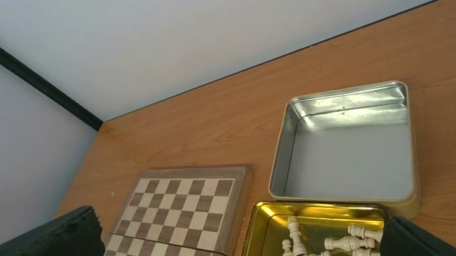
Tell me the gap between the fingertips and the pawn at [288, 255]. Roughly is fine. It's 32 centimeters.
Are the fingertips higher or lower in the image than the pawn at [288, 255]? The fingertips are higher in the image.
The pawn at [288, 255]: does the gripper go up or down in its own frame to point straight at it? Go down.
